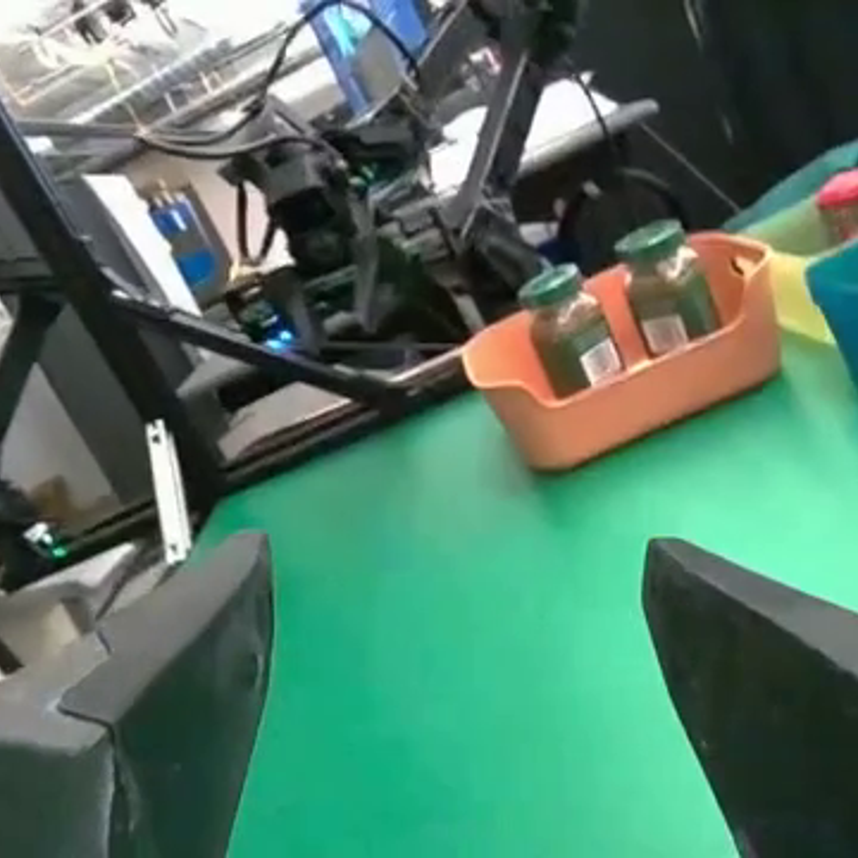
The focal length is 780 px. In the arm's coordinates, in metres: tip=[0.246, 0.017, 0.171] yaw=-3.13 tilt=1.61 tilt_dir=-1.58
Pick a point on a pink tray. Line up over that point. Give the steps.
Pink tray: at (563, 430)
Spot straight below the gripper: below the picture
Gap right in the picture ~ 0.045 m
Gap up in the picture ~ 0.384 m
Picture right, in the arm's axes = (cos(yaw), sin(yaw)) = (cos(-3.13), sin(-3.13)) = (-1.000, -0.012)
Picture up, in the arm's axes = (-sin(yaw), cos(yaw)) = (0.012, -1.000)
Move = gap right * picture right + gap up * picture up = 0.045 * (-1.000, -0.012) + 0.384 * (0.012, -1.000) = (-0.040, -0.385) m
Goal = tip + move = (0.246, 0.017) + (-0.040, -0.385) = (0.206, -0.368) m
Distance to move = sqrt((-0.040)**2 + (-0.385)**2) = 0.387 m
Lined up before moving (within 0.02 m)? 0.387 >= 0.02, so no
